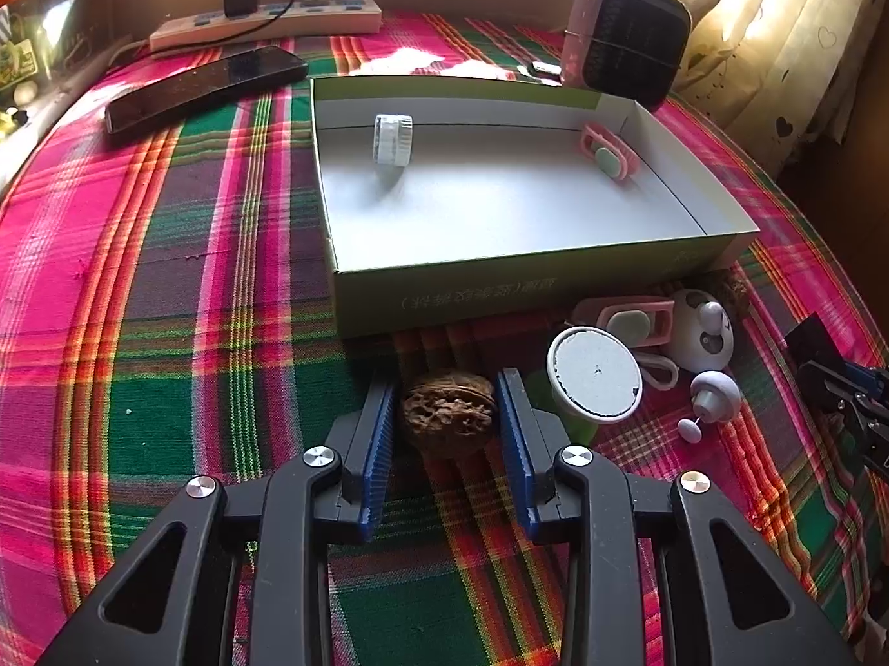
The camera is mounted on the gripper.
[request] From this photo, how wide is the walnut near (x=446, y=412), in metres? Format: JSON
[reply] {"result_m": 0.026}
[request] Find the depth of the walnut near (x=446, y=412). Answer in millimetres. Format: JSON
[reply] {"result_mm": 101}
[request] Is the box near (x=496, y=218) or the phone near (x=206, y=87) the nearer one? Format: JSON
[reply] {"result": "box"}
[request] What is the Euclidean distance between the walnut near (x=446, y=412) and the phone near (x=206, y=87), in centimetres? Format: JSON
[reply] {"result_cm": 27.1}
